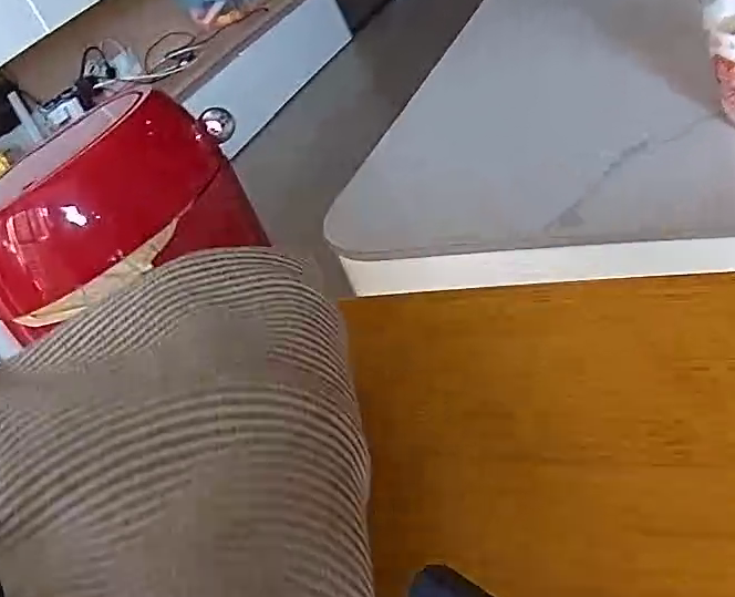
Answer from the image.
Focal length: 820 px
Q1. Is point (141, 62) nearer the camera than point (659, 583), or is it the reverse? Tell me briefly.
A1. Between point (141, 62) and point (659, 583), the one that comes first in depth is point (659, 583).

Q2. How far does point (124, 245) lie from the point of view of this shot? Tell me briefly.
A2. From the viewpoint of this photo, point (124, 245) is 612 millimetres away.

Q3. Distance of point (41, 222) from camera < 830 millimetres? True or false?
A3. true

